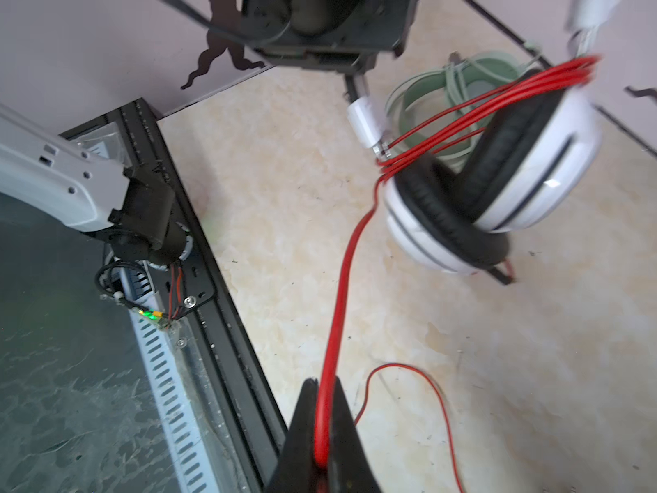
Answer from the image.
- less depth (the white-and-black headphones at pixel [514, 179] vs the white slider at pixel [364, 123]): white-and-black headphones
- depth to the surface at [52, 341] (centimetres): 38
- the surface at [295, 452] or the surface at [337, 252] in front: surface at [295, 452]
- extra camera distance the surface at [557, 470] compared to the surface at [437, 184] (centimetres): 14
- the surface at [255, 31] distance from lens (centimetres): 16
